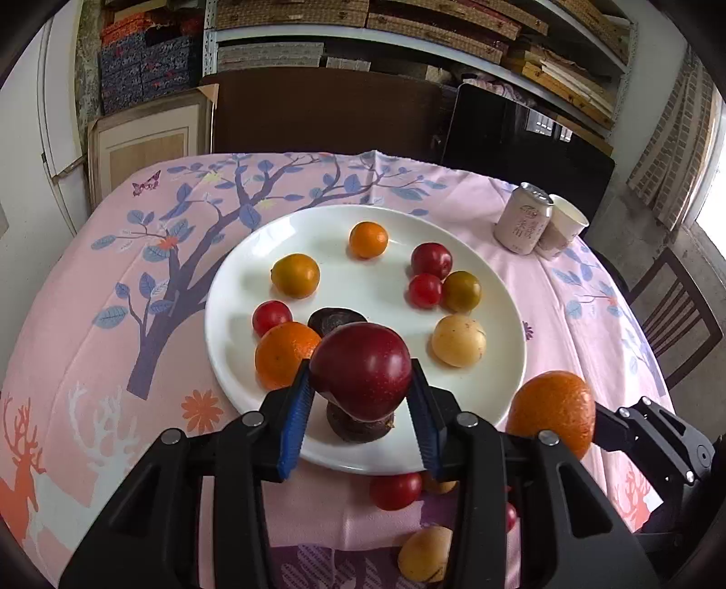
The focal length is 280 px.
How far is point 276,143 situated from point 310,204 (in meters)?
0.735

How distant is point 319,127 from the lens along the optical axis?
861 mm

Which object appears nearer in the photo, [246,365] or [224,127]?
[246,365]

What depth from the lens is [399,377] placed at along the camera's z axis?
9.9cm

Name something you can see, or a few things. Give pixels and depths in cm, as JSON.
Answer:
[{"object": "yellow fruit", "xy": [458, 340], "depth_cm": 19.2}, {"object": "dark red plum", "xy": [363, 369], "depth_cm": 9.6}, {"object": "white plate", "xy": [499, 290], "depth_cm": 24.1}]

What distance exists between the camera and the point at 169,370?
0.173 metres

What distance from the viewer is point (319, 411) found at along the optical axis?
0.170 metres

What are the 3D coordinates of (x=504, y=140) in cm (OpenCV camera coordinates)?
(55.3, -60.1, 82.9)

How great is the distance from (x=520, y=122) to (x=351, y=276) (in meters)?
1.028

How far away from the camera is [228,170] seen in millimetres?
369

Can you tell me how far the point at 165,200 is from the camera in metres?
0.313

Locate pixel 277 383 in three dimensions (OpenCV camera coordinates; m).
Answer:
(-0.048, 0.050, 0.155)

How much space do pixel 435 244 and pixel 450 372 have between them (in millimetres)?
117

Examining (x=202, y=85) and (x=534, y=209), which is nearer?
(x=534, y=209)

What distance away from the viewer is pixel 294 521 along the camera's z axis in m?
0.127

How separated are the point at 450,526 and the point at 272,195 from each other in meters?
0.400

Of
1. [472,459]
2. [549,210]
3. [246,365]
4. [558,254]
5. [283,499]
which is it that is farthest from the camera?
[558,254]

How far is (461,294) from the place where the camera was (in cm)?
22.9
